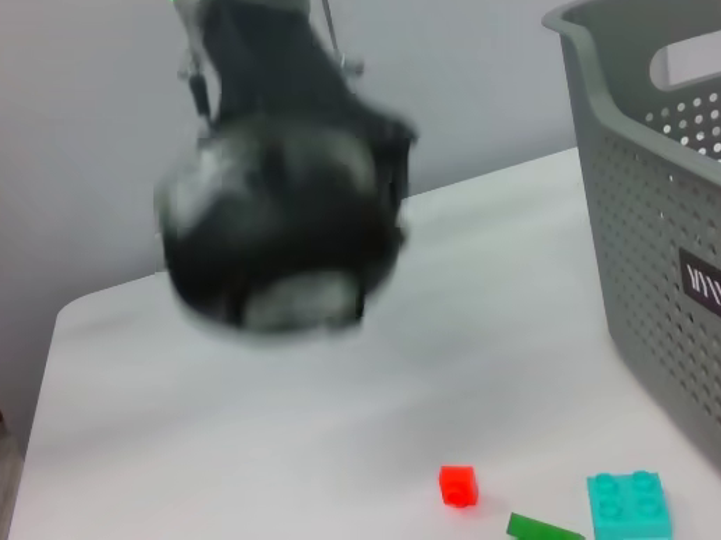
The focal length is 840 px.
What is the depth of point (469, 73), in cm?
79.3
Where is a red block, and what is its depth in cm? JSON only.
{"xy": [458, 483], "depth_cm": 40.2}
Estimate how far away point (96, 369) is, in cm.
62.9
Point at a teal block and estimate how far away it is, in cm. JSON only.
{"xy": [628, 505], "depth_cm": 37.1}
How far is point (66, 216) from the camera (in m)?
0.773
